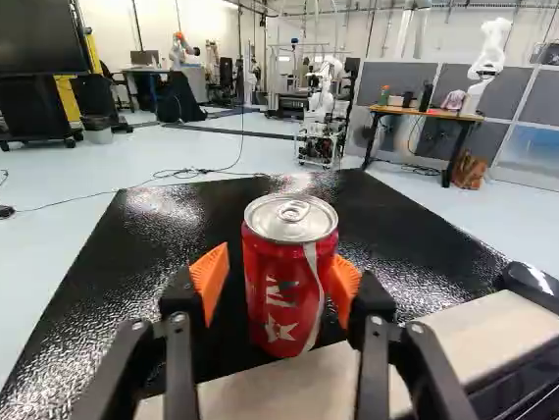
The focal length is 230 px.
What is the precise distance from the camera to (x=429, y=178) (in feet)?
9.337

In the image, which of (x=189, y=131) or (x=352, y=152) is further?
(x=189, y=131)

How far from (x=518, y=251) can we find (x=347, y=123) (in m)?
2.176

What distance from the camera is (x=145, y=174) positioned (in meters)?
2.499

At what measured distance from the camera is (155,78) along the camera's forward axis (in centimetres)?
549.2

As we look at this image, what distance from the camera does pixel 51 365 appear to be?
0.171m

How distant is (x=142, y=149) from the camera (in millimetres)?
3272

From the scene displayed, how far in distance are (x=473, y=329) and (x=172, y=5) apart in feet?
27.251

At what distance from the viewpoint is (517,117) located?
97.87 inches

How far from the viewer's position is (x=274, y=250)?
0.143m

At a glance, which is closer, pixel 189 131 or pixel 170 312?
pixel 170 312

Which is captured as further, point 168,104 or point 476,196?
point 168,104

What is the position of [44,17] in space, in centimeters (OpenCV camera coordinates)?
(-250.9, -206.2, 237.8)

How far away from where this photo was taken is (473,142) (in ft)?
9.096

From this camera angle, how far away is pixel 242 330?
0.674 feet

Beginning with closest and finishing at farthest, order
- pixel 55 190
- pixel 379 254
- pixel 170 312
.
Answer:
pixel 170 312 < pixel 379 254 < pixel 55 190

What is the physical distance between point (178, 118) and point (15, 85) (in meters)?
2.578

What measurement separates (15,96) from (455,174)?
17.537 feet

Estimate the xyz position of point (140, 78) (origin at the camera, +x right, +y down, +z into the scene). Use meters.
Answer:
(-3.522, -3.314, 5.915)

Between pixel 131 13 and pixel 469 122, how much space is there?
6985 mm

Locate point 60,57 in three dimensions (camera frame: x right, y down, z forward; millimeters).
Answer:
(-2453, -1707, 2543)

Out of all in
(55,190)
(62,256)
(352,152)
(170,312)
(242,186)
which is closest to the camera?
(170,312)

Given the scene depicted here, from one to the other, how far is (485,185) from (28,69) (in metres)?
5.338
